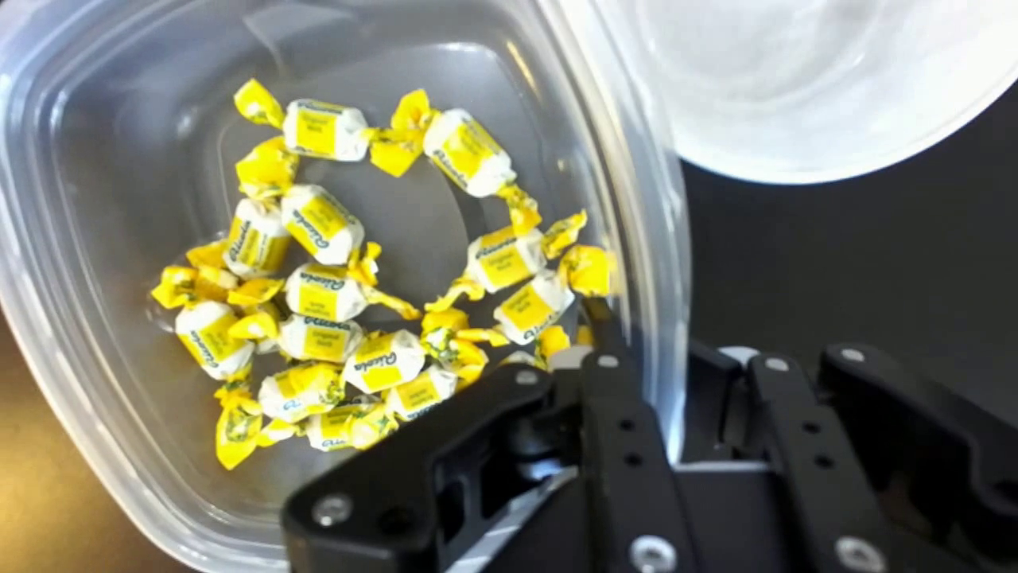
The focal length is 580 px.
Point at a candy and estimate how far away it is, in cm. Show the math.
Position in the image: (386, 360)
Endpoints: (342, 376), (421, 345)
Size in pixels = sqrt((421 - 342)^2 + (376 - 345)^2) = 85 px
Real size: about 2.9 cm
Distance = focal length * real size / size in pixels = 580 * 2.9 / 85 = 19.8 cm
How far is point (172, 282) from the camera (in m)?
0.196
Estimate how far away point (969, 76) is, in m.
0.217
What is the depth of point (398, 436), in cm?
10.2
